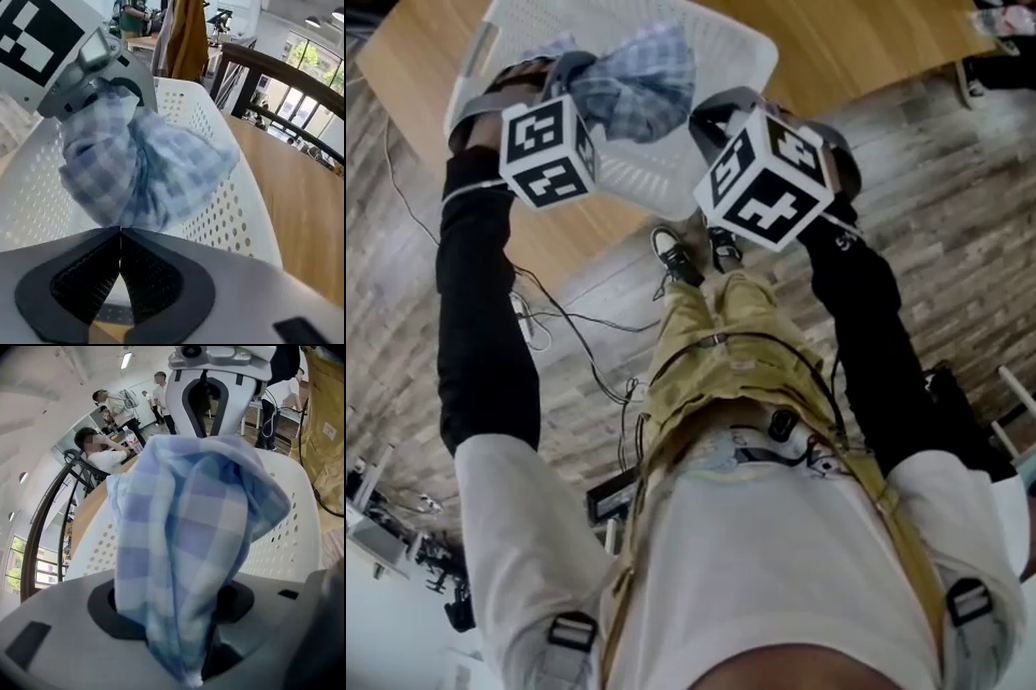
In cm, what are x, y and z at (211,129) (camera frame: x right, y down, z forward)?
(7.2, -7.4, 29.1)

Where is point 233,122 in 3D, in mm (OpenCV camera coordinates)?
(272, -205, 692)

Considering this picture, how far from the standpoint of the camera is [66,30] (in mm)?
79

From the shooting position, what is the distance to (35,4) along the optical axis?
5.1 cm

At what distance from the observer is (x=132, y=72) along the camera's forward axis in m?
0.151

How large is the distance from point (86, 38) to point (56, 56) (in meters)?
0.030

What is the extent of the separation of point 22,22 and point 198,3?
0.921 metres

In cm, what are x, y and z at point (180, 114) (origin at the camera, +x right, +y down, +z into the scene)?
(2.3, -13.2, 36.9)

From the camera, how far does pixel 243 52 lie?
0.607 metres

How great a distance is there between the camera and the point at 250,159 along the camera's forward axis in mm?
573

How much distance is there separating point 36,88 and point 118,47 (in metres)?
0.092

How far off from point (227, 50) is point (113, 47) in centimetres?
71.5

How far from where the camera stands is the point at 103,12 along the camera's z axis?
3.741 metres

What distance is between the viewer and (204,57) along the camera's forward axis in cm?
80.8

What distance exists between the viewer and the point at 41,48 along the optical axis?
7.5cm

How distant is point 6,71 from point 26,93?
2.6 cm

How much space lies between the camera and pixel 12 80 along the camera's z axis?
74 millimetres

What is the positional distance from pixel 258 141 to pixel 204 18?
2.175ft
